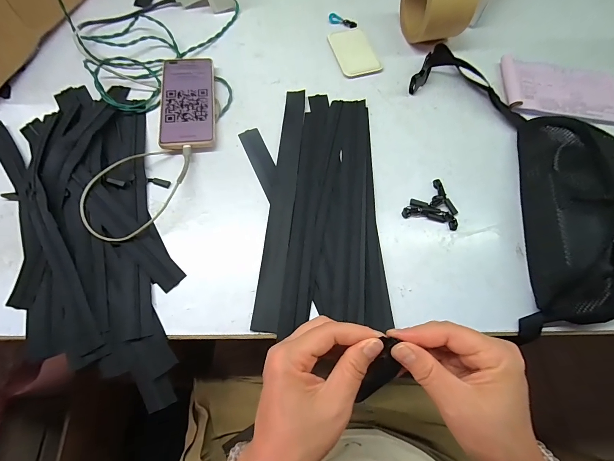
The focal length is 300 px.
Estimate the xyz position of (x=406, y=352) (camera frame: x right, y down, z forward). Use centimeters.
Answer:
(7.6, 9.3, 22.4)

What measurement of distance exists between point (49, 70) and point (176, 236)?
37.5 centimetres

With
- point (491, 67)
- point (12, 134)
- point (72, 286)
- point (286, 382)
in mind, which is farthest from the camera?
point (491, 67)

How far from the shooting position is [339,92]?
47.1 cm

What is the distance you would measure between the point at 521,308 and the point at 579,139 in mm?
224

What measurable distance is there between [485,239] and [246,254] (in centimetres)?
31.1

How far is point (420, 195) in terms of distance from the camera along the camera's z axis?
16.00 inches

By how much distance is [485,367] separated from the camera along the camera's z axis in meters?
0.210

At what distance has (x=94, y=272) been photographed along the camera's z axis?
341 mm

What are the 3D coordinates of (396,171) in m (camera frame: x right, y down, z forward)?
(0.128, -0.084, 0.424)

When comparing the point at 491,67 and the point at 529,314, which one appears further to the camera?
the point at 491,67

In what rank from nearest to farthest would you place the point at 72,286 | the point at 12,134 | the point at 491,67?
the point at 72,286 → the point at 12,134 → the point at 491,67

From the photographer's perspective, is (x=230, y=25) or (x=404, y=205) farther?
(x=230, y=25)

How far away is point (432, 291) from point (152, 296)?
33.7cm

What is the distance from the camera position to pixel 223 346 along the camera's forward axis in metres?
0.489

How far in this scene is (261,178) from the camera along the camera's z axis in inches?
16.19

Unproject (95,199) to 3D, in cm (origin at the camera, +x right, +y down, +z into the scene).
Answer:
(-25.8, -3.7, 36.1)

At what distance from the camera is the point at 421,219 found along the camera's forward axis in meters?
0.393

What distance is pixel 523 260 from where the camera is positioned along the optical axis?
37.7cm

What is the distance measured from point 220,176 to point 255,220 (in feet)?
0.289

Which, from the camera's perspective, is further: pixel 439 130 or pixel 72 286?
pixel 439 130

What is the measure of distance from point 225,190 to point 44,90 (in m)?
0.350

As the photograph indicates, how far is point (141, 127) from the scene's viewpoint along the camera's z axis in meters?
0.438
